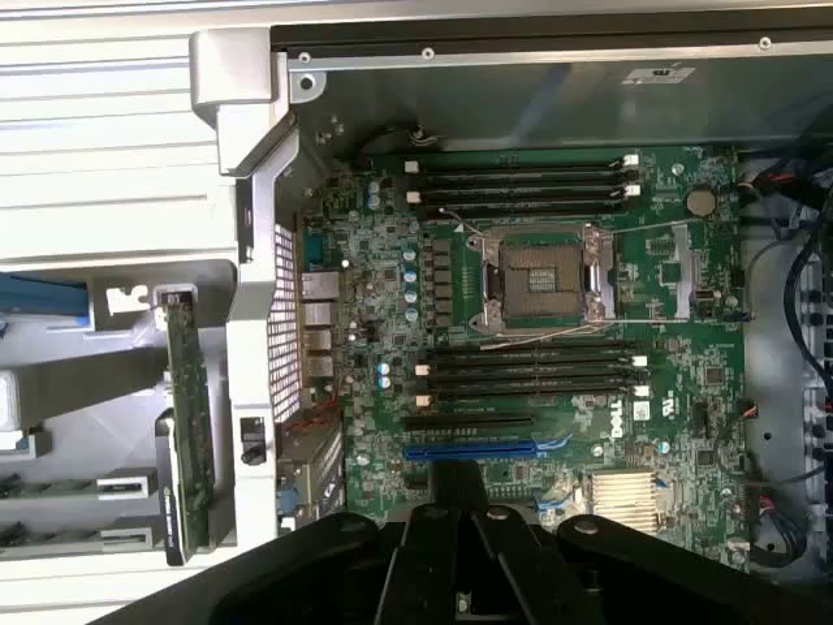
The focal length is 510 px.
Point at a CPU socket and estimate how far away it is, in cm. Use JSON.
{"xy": [544, 272], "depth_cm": 35.5}
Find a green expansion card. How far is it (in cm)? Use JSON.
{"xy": [184, 426], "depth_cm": 30.8}
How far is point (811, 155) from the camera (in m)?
0.349
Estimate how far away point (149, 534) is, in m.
0.354
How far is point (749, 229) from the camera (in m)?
0.354
